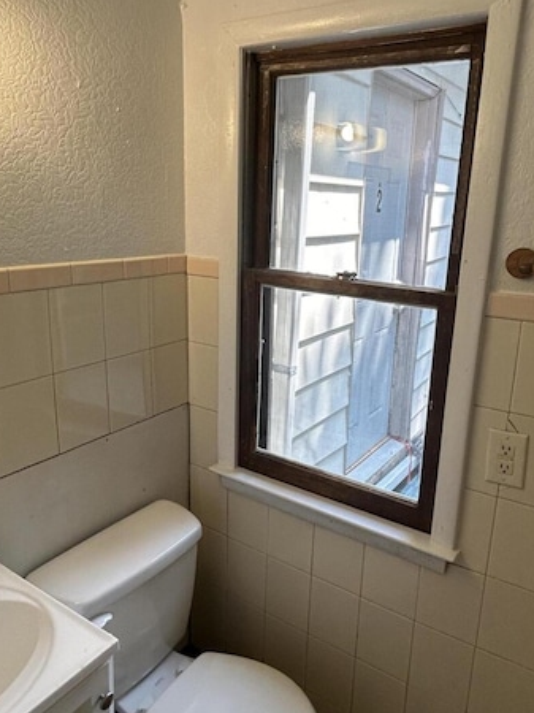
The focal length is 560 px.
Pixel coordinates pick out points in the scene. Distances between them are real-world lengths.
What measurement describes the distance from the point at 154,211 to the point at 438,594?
120 centimetres

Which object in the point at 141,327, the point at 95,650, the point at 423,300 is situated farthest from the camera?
the point at 141,327

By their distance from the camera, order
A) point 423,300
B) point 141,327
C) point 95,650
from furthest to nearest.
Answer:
point 141,327
point 423,300
point 95,650

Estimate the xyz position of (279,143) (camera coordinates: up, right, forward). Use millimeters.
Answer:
(565, 36, 1465)

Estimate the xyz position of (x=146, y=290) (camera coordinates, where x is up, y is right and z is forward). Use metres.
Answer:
(0.18, -0.32, 1.50)

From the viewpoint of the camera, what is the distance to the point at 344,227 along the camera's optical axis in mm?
1423

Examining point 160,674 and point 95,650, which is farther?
point 160,674

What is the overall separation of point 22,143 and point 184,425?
89cm

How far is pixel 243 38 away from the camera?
1.36m

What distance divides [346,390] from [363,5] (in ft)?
3.07

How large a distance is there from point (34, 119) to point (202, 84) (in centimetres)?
48

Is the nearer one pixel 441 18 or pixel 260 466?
pixel 441 18

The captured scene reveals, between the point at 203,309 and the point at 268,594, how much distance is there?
0.86m

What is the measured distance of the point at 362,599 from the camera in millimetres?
1489

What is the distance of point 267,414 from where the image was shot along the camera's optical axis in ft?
5.42

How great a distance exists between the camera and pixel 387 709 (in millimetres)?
1529

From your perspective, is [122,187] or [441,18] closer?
[441,18]

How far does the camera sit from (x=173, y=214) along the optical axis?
155 centimetres

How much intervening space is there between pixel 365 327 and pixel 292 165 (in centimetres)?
47

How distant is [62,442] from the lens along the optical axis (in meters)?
1.37

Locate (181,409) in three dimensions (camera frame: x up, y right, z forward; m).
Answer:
(-0.15, -0.25, 1.69)

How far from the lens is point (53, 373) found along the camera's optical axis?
131cm

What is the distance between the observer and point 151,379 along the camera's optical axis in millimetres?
1566
